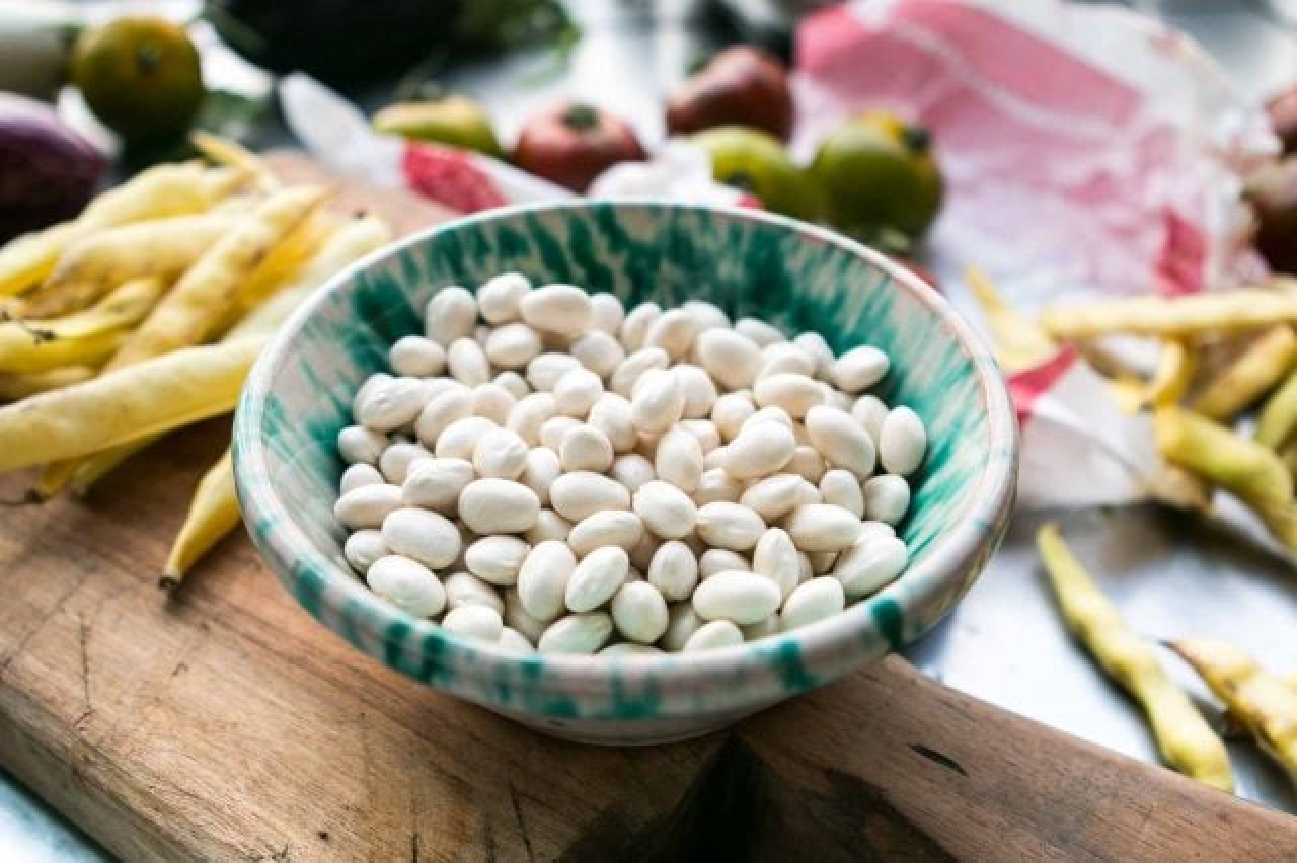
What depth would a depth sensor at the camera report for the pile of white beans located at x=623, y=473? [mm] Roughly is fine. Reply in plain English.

About 375 mm from the camera.

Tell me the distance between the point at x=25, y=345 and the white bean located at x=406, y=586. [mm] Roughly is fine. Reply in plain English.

Estimated: 147 mm.

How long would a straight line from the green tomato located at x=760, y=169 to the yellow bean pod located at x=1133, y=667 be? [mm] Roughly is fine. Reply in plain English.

It's about 220 mm.

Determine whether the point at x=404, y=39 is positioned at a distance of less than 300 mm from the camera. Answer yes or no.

No

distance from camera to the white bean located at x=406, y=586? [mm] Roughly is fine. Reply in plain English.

Looks like 342 mm.

